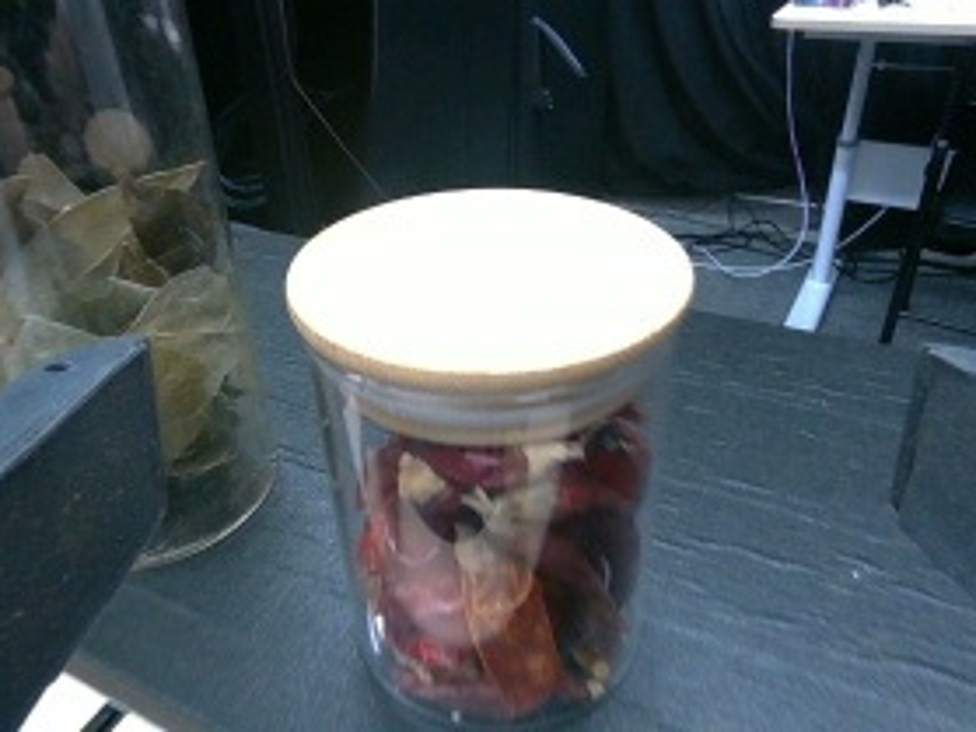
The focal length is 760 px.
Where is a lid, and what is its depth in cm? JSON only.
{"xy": [477, 292], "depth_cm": 11.9}
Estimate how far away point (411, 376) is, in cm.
10.6
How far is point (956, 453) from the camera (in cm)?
8.1
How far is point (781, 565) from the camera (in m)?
0.176
